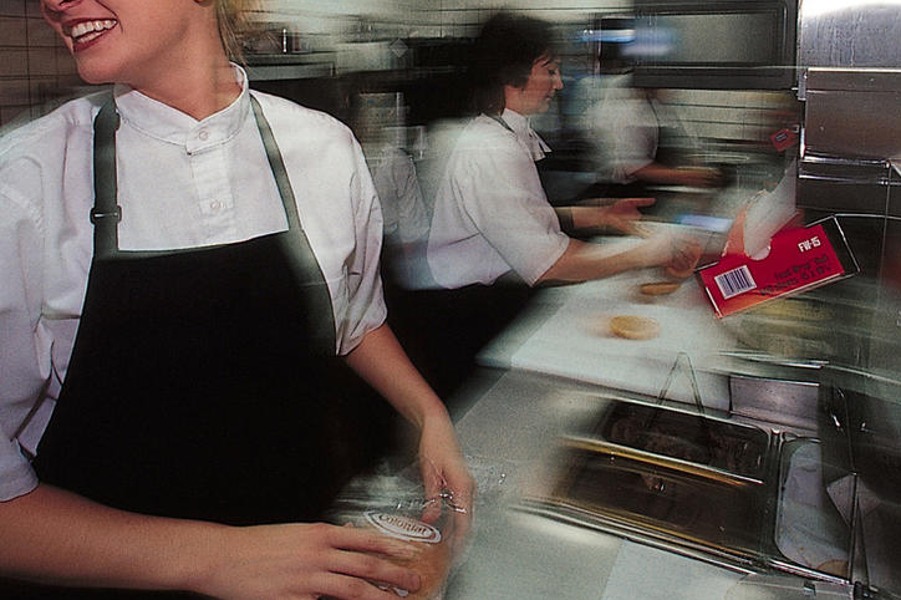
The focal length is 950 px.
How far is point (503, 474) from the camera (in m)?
1.344
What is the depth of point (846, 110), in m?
1.641
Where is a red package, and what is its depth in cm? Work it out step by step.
Pixel: (777, 267)
Opposite edges: (703, 289), (848, 244)
Apparent size = sqrt((848 - 703)**2 + (289 - 244)**2) = 152 px
Physical size ~ 26.6 cm
Distance from the camera = focal length * physical size / apparent size = 950 * 26.6 / 152 = 166.2 cm
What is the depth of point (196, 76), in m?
1.428
